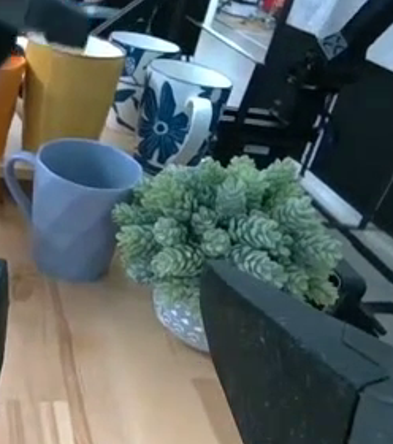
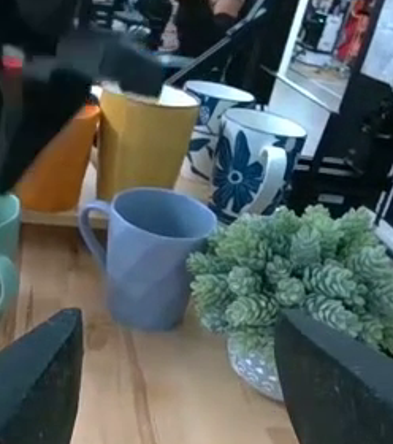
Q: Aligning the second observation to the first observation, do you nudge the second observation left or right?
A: left
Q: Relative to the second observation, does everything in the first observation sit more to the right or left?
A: left
